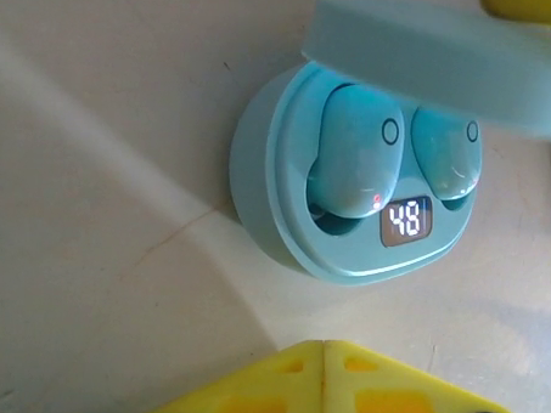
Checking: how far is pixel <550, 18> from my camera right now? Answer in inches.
2.4 in
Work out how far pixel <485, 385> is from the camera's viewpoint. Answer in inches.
5.6 in
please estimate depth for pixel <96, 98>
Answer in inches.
2.8 in
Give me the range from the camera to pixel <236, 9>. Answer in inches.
3.3 in
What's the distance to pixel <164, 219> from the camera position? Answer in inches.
3.0 in
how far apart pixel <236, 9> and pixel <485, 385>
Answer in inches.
5.1 in
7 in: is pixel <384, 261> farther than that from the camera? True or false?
False
